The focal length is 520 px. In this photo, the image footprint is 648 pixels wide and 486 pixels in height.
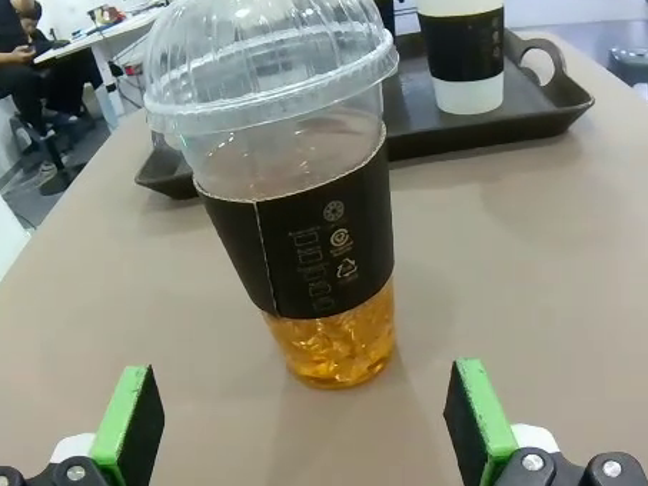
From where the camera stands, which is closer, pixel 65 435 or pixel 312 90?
pixel 312 90

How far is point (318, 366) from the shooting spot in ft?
0.75

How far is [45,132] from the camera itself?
8.532 feet

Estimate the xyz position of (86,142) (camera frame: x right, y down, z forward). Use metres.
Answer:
(-1.600, -0.674, 3.201)

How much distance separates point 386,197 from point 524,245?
0.448ft

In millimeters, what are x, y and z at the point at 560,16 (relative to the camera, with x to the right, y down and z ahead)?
(1992, -1880, 3743)

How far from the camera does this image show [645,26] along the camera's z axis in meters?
3.24

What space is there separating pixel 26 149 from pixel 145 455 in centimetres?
380.9

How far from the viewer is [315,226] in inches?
6.84

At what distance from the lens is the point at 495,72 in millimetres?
406

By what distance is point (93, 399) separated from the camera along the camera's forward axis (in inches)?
10.17

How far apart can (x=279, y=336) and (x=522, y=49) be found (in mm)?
444

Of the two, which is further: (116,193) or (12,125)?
(12,125)

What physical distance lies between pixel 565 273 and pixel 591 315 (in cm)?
3.4

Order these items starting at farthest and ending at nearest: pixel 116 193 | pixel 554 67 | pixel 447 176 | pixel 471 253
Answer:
pixel 116 193
pixel 554 67
pixel 447 176
pixel 471 253

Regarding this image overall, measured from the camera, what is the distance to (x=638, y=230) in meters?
0.28

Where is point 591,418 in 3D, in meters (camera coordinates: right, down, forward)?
(0.114, 0.075, 0.191)

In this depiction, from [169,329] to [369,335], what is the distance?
13.6 centimetres

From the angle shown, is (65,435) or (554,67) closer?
(65,435)

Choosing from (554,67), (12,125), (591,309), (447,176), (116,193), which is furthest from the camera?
(12,125)

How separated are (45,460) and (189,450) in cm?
8.4

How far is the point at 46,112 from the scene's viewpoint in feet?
8.65

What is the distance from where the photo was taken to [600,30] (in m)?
3.26
